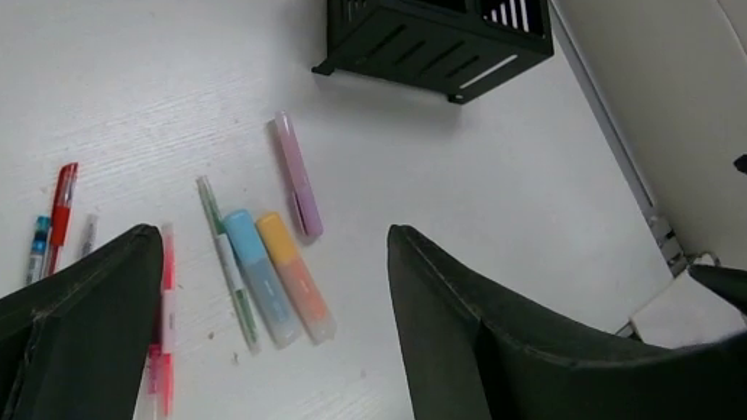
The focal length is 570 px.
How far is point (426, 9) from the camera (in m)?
0.465
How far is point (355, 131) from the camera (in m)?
0.562
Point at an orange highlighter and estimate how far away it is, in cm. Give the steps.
Location: (293, 270)
Edges: (264, 215), (326, 337)
Span in pixels = sqrt((326 - 264)**2 + (337 - 215)**2) = 137 px
True span ~ 12.0 cm
Distance = focal length * true span / span in pixels = 570 * 12.0 / 137 = 49.9 cm
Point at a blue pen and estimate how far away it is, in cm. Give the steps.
Location: (264, 281)
Edges: (233, 214), (290, 342)
Span in pixels = sqrt((290 - 233)**2 + (342 - 214)**2) = 140 px
True span ~ 11.9 cm
Distance = focal length * true span / span in pixels = 570 * 11.9 / 140 = 48.5 cm
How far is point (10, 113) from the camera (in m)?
0.436
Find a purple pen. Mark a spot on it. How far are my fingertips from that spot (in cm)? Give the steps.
Where the fingertips would meet: pixel (272, 235), depth ~ 14.9 cm
Purple pen: pixel (301, 194), depth ~ 50.6 cm
Ahead = object depth - fingertip depth = 50.6 - 14.9 = 35.7 cm
Right of the fingertips ~ 1.2 cm
Down from the fingertips ~ 0.3 cm
Distance = sqrt(ahead**2 + right**2 + down**2) = sqrt(35.7**2 + 1.2**2 + 0.3**2) = 35.7 cm
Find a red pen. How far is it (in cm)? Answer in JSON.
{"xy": [70, 171], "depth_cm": 43.8}
